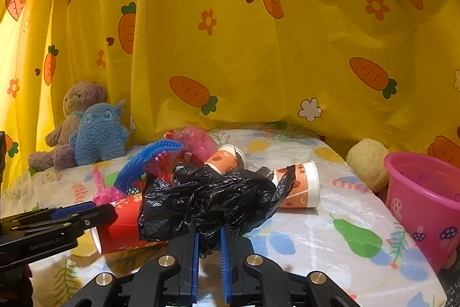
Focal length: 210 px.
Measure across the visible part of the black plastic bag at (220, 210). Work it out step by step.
Physical size ≈ 9.6 cm
Edges: (140, 209), (276, 211)
Size in pixels = sqrt((276 - 140)^2 + (211 - 209)^2) = 136 px
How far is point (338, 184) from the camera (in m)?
0.329
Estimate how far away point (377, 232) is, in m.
0.205
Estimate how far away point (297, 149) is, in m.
0.460
